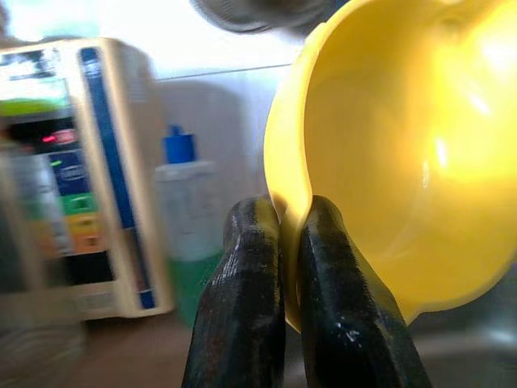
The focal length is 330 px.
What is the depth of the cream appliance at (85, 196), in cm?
30.7
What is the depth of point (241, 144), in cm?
47.1
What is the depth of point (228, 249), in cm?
7.2
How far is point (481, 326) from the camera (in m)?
0.438
